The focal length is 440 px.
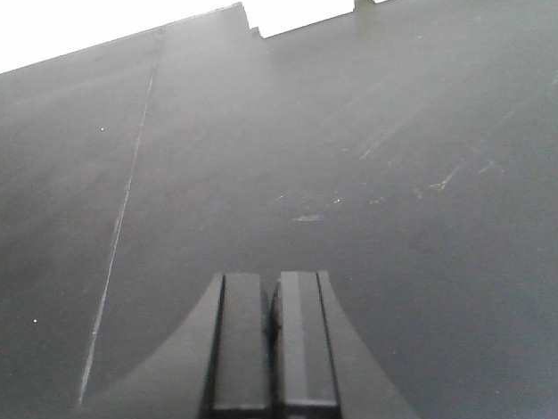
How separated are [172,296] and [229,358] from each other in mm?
210

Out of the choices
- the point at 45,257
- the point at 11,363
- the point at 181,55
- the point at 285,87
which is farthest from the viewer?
the point at 181,55

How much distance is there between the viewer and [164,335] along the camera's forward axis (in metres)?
0.263

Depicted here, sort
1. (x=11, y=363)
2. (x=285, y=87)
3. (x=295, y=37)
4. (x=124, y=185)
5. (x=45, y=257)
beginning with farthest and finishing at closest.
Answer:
1. (x=295, y=37)
2. (x=285, y=87)
3. (x=124, y=185)
4. (x=45, y=257)
5. (x=11, y=363)

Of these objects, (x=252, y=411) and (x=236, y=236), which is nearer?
(x=252, y=411)

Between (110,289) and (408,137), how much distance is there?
0.251m

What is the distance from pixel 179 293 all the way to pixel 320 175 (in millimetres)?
139

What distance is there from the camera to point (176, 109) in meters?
0.494

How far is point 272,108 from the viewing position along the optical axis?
0.442 m

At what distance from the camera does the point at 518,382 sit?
0.198m

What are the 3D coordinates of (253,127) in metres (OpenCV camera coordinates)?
(-0.025, -0.080, 0.422)

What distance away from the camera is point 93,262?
0.330m

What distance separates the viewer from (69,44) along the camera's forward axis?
2.495 ft

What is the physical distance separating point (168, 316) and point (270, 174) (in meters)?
0.142

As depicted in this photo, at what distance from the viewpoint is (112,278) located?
0.311 meters

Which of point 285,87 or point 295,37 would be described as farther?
point 295,37

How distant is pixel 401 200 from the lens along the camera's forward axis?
0.301 m

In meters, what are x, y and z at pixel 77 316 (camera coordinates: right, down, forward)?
(-0.133, 0.070, 0.292)

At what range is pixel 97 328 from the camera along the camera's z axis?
0.279 metres

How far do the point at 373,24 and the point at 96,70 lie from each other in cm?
40.6

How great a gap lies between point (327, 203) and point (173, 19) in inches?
23.75

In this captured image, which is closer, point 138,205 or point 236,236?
point 236,236

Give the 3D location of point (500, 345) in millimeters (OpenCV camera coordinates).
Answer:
(104, 64, 212)
